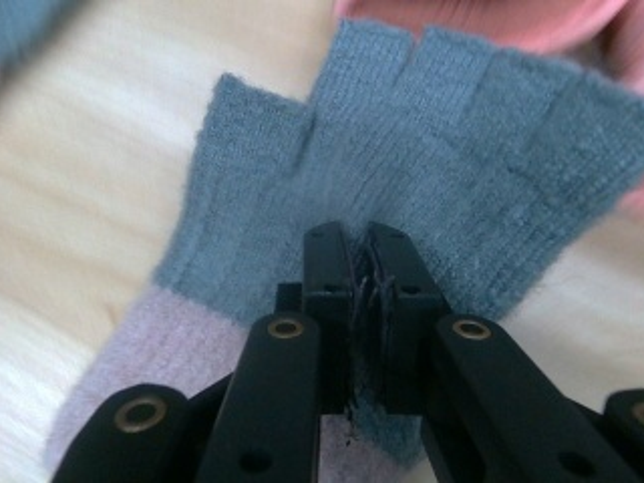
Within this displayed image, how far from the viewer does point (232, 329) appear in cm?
11.0

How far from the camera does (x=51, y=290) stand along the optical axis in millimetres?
137

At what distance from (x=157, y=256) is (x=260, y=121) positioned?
0.193 ft

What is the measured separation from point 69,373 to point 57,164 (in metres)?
0.072

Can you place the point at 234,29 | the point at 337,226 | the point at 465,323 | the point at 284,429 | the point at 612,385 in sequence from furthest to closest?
the point at 234,29, the point at 612,385, the point at 337,226, the point at 465,323, the point at 284,429

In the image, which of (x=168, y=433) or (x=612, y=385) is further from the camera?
(x=612, y=385)

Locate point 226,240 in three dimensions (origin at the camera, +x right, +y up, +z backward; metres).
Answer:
(-0.025, 0.000, -0.112)

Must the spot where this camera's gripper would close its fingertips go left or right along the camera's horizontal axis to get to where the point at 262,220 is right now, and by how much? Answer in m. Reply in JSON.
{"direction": "left", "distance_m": 0.020}

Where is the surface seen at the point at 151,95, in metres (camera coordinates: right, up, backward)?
(-0.063, 0.054, -0.160)

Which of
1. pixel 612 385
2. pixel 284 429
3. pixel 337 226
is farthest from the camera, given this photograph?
pixel 612 385

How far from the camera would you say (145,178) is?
0.491ft

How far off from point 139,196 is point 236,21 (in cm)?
8.1

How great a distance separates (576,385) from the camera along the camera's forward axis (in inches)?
5.32

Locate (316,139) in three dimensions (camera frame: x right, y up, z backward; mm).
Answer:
(-1, 26, -113)

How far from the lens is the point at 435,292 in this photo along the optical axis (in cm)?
7.6

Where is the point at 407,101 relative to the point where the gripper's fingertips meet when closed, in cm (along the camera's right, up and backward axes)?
(1.7, 4.3, -0.1)

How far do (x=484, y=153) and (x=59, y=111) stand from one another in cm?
14.6

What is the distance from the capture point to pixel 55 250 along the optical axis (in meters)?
0.140

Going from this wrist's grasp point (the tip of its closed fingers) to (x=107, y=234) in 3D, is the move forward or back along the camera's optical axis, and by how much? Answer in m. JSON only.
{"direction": "forward", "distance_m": 0.030}

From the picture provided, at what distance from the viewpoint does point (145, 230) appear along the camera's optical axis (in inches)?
5.66

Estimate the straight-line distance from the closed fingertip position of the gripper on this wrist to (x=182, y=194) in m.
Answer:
0.068

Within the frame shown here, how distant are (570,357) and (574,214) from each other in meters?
0.063

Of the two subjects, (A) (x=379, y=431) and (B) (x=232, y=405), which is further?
(A) (x=379, y=431)

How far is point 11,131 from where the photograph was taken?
0.153 meters

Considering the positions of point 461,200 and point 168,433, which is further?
point 461,200

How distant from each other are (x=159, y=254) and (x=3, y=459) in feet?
0.238

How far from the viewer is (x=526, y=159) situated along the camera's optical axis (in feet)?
0.322
